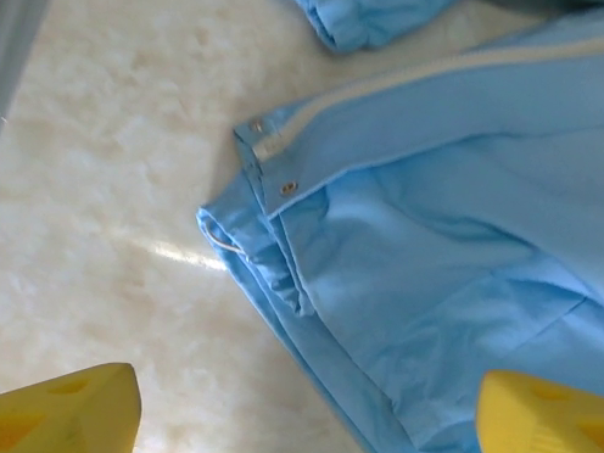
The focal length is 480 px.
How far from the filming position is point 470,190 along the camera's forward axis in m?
0.276

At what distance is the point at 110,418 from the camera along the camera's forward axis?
0.274ft

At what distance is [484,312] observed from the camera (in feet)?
1.107

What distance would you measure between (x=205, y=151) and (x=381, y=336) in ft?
0.577

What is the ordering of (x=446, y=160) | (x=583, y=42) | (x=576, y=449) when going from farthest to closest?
(x=583, y=42), (x=446, y=160), (x=576, y=449)

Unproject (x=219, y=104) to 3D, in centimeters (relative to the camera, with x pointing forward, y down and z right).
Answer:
(34.2, -8.8, -5.9)

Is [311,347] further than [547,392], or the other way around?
[311,347]

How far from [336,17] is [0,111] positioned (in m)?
0.244

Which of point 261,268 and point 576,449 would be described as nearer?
point 576,449

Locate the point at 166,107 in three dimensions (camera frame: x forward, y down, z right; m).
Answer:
(0.338, -0.084, -0.096)

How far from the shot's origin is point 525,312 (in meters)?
0.340

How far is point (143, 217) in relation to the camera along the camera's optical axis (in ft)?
1.085

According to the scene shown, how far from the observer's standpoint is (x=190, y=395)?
0.326 meters

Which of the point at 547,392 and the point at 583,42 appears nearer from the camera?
the point at 547,392

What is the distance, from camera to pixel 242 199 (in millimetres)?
308

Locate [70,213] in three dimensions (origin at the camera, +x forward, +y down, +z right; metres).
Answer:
(0.326, -0.009, -0.158)

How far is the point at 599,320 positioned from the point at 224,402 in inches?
10.85

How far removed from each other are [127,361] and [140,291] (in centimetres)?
4.7

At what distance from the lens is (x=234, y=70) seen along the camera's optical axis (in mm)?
345

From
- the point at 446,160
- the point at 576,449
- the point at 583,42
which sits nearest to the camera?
the point at 576,449

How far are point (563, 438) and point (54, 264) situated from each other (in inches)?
12.84

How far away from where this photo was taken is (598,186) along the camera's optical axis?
0.299 m

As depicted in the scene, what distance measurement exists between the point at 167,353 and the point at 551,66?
12.70 inches
